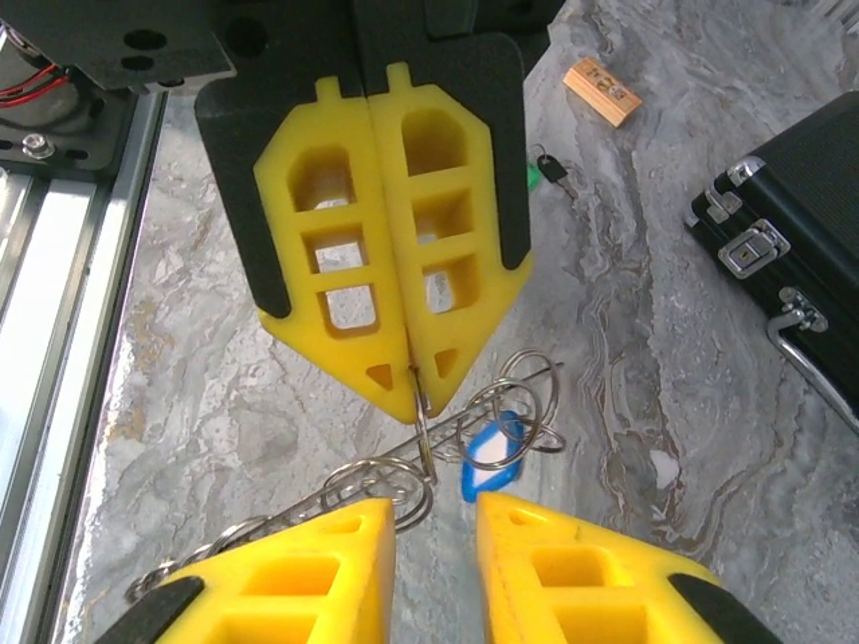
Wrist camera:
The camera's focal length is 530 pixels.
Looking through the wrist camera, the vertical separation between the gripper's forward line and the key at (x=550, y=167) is 1.3 centimeters up.
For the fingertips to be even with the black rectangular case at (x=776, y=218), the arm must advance 25.4 centimeters.
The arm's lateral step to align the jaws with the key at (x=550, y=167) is 8.6 centimeters right.
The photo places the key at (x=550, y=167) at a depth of 37.7 centimeters.
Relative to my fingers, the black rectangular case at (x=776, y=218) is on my right.
